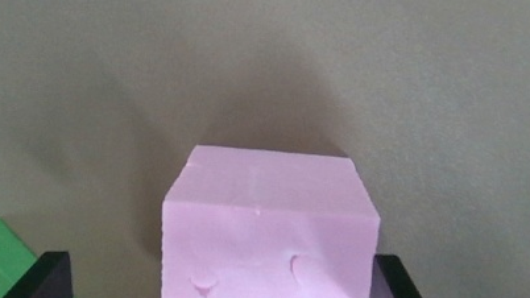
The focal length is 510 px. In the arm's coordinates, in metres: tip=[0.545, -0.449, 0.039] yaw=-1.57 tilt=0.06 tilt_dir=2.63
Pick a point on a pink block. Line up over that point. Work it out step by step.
Pink block: pixel (270, 239)
Spot straight below the gripper: (221, 283)
Gap right in the picture ≈ 0.017 m
Gap up in the picture ≈ 0.021 m
Picture right, in the arm's axes = (cos(yaw), sin(yaw)) = (cos(-1.57), sin(-1.57)) = (0.001, -1.000)
Picture up, in the arm's axes = (-sin(yaw), cos(yaw)) = (1.000, 0.001)
Move = gap right × picture right + gap up × picture up = 0.017 × (0.001, -1.000) + 0.021 × (1.000, 0.001) = (0.021, -0.017) m
Target = tip + move = (0.545, -0.449) + (0.021, -0.017) = (0.566, -0.466) m
Length of the move = √(0.021² + (-0.017)²) = 0.027 m
Lined up to begin with (within 0.02 m)? 0.027 ≥ 0.02, so no
